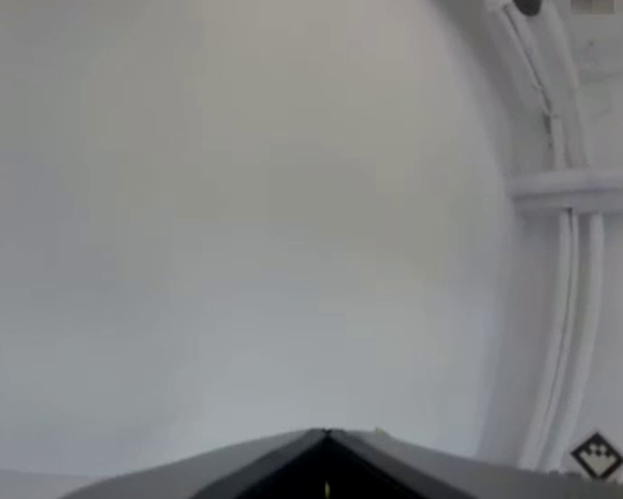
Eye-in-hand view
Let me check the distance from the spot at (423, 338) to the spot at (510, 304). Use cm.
76.3 cm
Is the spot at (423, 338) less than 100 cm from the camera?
Yes
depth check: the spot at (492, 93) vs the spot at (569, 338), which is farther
The spot at (492, 93)
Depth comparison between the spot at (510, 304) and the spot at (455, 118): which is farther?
The spot at (510, 304)
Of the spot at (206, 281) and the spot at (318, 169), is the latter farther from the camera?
Yes
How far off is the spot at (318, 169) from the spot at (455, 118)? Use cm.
70.4 cm
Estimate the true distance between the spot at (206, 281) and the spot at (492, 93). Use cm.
156.3 cm
